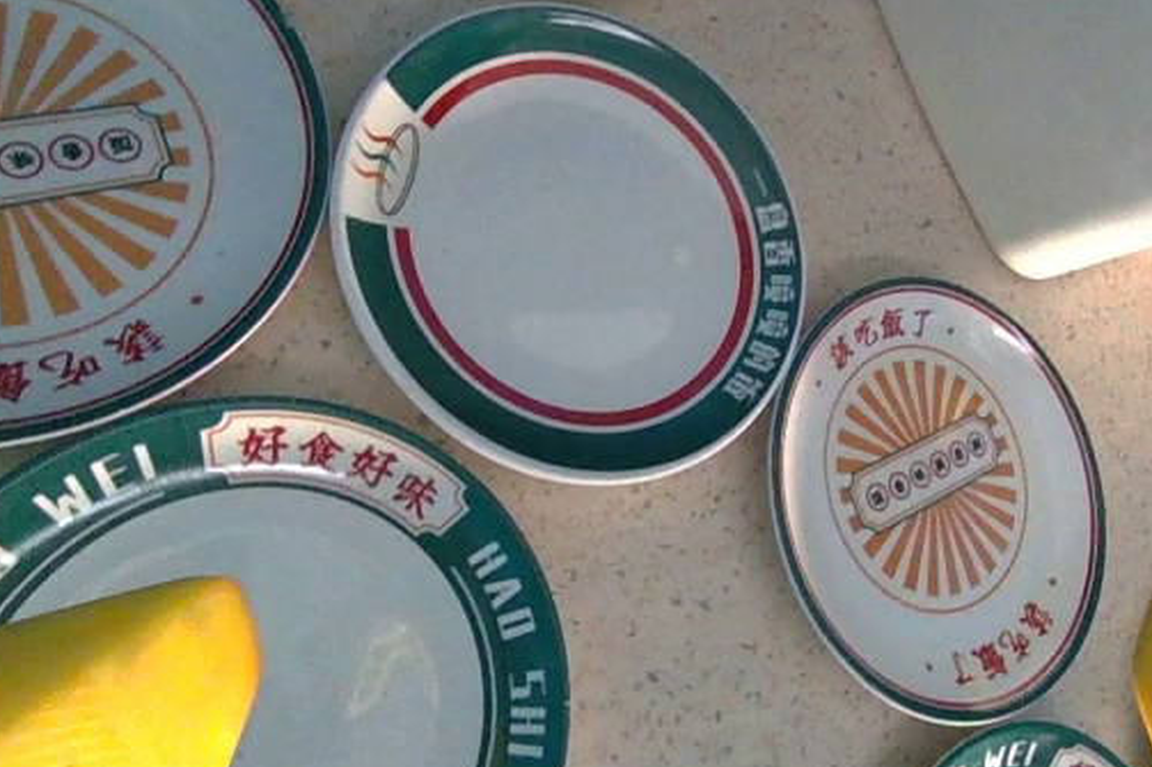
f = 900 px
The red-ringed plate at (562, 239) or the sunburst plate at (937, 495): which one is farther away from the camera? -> sunburst plate
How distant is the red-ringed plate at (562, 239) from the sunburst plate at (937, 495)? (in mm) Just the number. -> 194
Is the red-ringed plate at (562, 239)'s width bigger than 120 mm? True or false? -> True
